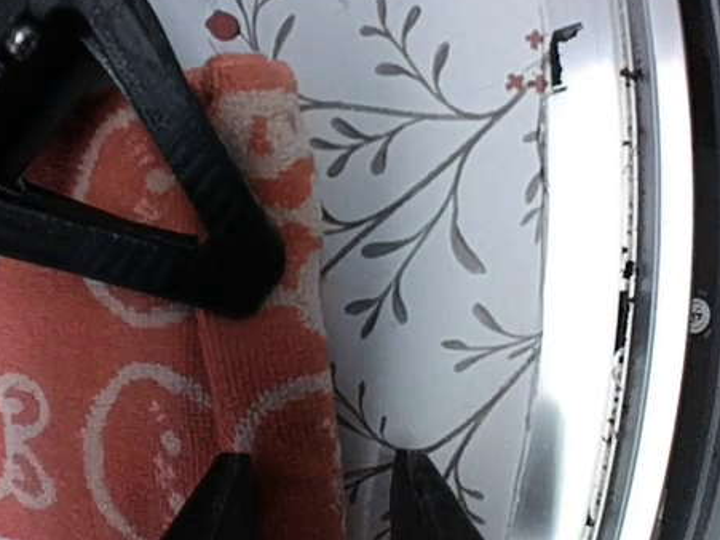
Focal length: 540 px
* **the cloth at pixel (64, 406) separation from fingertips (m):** 0.068
